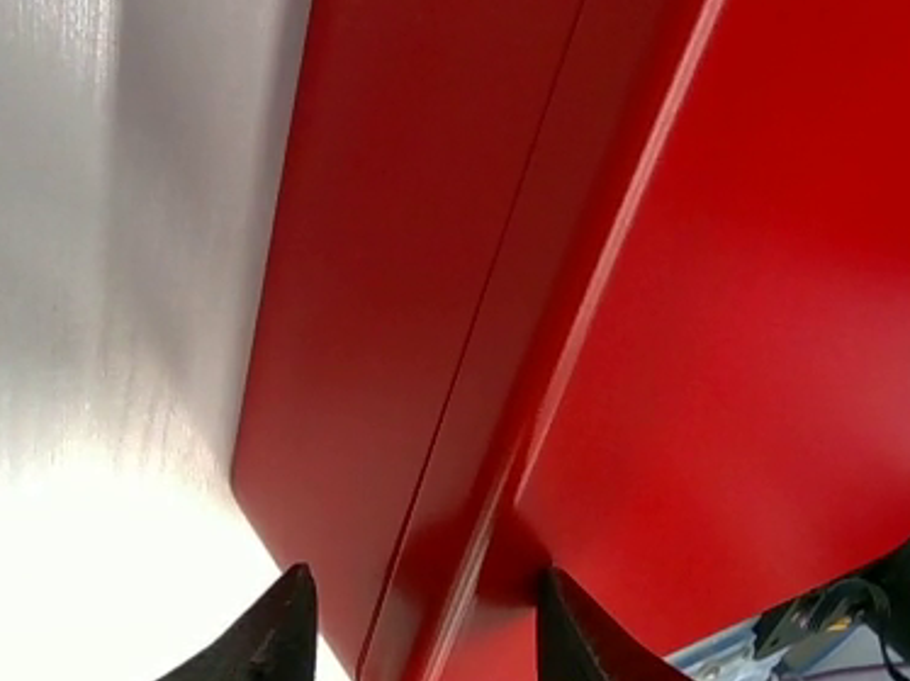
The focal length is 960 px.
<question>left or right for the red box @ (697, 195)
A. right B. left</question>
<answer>A. right</answer>
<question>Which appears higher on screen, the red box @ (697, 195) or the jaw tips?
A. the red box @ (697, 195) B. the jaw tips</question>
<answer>A. the red box @ (697, 195)</answer>
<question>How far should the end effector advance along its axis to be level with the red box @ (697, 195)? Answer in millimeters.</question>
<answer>8 mm</answer>
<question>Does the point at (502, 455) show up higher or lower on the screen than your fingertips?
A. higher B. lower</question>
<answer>A. higher</answer>
